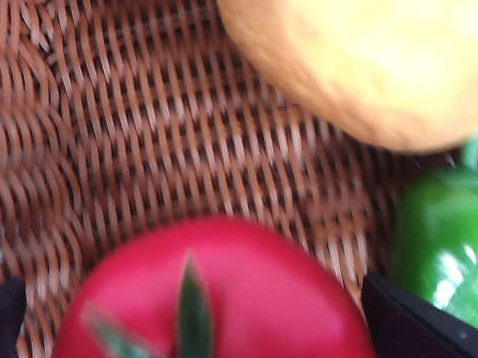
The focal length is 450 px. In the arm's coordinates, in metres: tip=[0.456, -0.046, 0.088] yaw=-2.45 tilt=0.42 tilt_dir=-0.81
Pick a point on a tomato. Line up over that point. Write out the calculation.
Tomato: at (290, 330)
Where the gripper would land: (199, 287)
Offset right in the picture: about 0.020 m
Offset up in the picture: about -0.006 m
Picture right, in the arm's axes = (cos(yaw), sin(yaw)) = (cos(-2.45), sin(-2.45)) = (-0.770, -0.638)
Picture up, in the arm's axes = (-sin(yaw), cos(yaw)) = (0.638, -0.770)
Move = offset right * picture right + offset up * picture up = 0.020 * (-0.770, -0.638) + (-0.006) * (0.638, -0.770) = (-0.019, -0.008) m
Target = tip + move = (0.456, -0.046) + (-0.019, -0.008) = (0.437, -0.054) m
Distance to move = sqrt((-0.019)^2 + (-0.008)^2) = 0.021 m
Lined up already (within 0.02 m)? 0.021 >= 0.02, so no
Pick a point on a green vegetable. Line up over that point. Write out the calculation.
Green vegetable: at (450, 238)
Where the gripper would land: (199, 287)
Offset right in the picture: about 0.074 m
Offset up in the picture: about 0.011 m
Picture right, in the arm's axes = (cos(yaw), sin(yaw)) = (cos(-2.45), sin(-2.45)) = (-0.770, -0.638)
Picture up, in the arm's axes = (-sin(yaw), cos(yaw)) = (0.638, -0.770)
Move = offset right * picture right + offset up * picture up = 0.074 * (-0.770, -0.638) + 0.011 * (0.638, -0.770) = (-0.050, -0.056) m
Target = tip + move = (0.456, -0.046) + (-0.050, -0.056) = (0.406, -0.102) m
Distance to move = sqrt((-0.050)^2 + (-0.056)^2) = 0.075 m
Lined up already (within 0.02 m)? 0.075 >= 0.02, so no
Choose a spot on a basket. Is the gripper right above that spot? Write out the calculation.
Basket: at (66, 102)
Where the gripper would land: (199, 287)
Offset right in the picture: about -0.052 m
Offset up in the picture: about 0.061 m
Picture right, in the arm's axes = (cos(yaw), sin(yaw)) = (cos(-2.45), sin(-2.45)) = (-0.770, -0.638)
Picture up, in the arm's axes = (-sin(yaw), cos(yaw)) = (0.638, -0.770)
Move = offset right * picture right + offset up * picture up = -0.052 * (-0.770, -0.638) + 0.061 * (0.638, -0.770) = (0.079, -0.014) m
Target = tip + move = (0.456, -0.046) + (0.079, -0.014) = (0.535, -0.060) m
Distance to move = sqrt(0.079^2 + (-0.014)^2) = 0.080 m
Lined up (within 0.02 m)? 0.080 >= 0.02, so no
